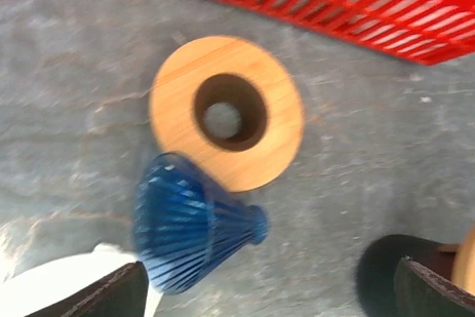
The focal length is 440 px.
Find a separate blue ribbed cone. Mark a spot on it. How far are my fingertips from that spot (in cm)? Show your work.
Where the fingertips would meet: at (271, 274), depth: about 14.9 cm
Separate blue ribbed cone: at (195, 225), depth: about 28.9 cm
Ahead = object depth - fingertip depth = 28.9 - 14.9 = 14.0 cm
Right of the fingertips: about -5.1 cm
Down from the fingertips: about -1.4 cm
Total distance = sqrt(ahead^2 + right^2 + down^2) = sqrt(14.0^2 + (-5.1)^2 + (-1.4)^2) = 15.0 cm
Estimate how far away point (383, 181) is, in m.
0.42
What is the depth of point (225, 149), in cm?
33.4
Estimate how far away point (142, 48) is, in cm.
33.9
